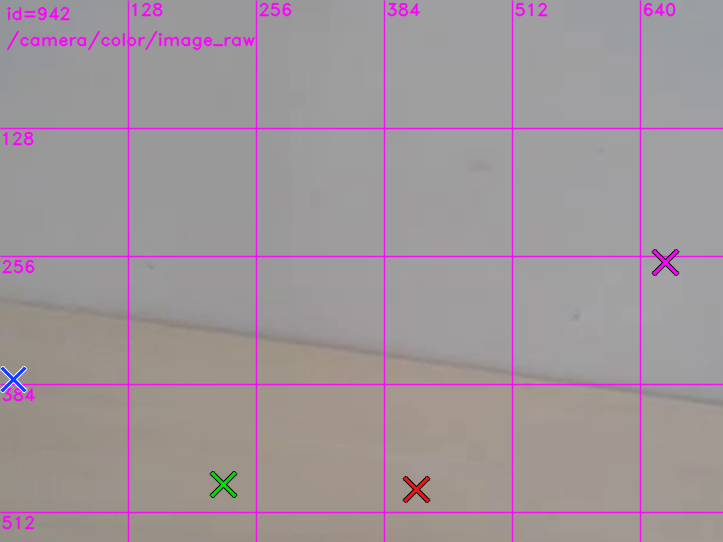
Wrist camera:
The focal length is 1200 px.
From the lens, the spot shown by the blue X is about 60.5 centimetres away.
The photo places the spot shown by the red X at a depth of 58.1 centimetres.
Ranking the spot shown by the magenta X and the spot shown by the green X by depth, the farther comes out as the spot shown by the magenta X.
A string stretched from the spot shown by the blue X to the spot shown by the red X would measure 21.1 centimetres.
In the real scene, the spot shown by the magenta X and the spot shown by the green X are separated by 30.5 centimetres, point to point.
